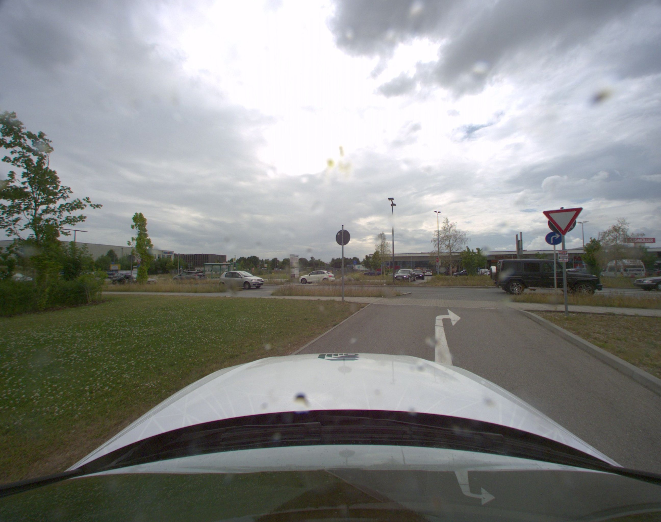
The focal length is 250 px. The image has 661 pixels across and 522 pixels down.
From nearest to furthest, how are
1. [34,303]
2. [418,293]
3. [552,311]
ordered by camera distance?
1. [552,311]
2. [34,303]
3. [418,293]

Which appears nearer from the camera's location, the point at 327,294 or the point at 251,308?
the point at 251,308

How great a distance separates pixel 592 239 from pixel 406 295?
1260 inches

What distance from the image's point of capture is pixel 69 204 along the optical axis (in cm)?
941

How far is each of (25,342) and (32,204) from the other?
7.34m

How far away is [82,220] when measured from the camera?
34.1ft

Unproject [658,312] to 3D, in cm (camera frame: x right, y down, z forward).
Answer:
(989, 159, 756)

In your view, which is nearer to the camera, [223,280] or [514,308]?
[514,308]

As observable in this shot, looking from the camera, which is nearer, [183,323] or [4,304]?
[183,323]

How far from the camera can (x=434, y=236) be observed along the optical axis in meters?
33.6

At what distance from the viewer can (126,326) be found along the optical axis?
5681mm

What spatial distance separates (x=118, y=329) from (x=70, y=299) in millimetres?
5997

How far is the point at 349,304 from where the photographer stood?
899 cm

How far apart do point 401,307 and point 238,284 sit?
15397 millimetres

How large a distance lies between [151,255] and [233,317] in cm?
1765

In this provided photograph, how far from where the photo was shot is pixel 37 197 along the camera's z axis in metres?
8.81

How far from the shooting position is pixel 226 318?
21.2 ft

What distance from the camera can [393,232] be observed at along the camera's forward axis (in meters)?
20.9

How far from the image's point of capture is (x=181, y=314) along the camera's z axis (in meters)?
7.01

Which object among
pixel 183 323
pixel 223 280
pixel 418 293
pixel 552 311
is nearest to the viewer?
pixel 183 323

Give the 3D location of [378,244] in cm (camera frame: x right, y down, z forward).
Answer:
(622, -220, 3582)

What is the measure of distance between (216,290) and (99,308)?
8.27 meters

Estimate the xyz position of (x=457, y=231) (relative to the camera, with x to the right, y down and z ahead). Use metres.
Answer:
(15.51, -3.50, 31.47)
